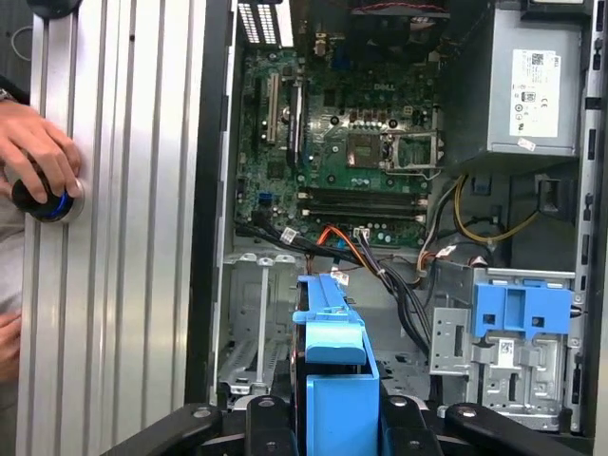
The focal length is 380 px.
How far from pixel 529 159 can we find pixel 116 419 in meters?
0.596

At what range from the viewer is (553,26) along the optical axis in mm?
336

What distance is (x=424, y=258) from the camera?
0.459 metres

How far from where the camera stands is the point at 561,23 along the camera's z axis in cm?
33.5

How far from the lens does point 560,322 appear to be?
1.061 ft

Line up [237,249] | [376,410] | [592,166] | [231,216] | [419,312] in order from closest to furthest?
[376,410]
[592,166]
[419,312]
[231,216]
[237,249]

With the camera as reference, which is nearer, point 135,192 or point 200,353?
point 200,353

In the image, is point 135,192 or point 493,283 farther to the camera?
point 135,192

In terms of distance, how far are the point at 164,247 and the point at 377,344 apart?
12.30 inches

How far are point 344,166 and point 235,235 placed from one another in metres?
0.166

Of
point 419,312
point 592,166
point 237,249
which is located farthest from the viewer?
point 237,249

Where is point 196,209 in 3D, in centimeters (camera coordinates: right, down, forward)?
(-9.2, -2.0, 32.8)

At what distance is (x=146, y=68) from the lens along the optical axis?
1.666 feet

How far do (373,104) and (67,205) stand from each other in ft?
1.369

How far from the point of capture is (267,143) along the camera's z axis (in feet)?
1.583

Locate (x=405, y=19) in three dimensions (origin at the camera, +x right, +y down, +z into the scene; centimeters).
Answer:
(9.7, -20.0, 35.0)

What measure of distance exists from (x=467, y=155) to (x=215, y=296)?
28.3 centimetres

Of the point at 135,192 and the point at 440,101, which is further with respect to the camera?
the point at 135,192

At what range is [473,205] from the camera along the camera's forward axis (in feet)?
1.597

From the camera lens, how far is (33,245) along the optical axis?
511 mm

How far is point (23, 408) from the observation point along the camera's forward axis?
51.2 centimetres

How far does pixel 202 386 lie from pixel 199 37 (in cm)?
44.1

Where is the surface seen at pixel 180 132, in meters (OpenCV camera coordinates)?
(-0.163, -0.135, 0.507)
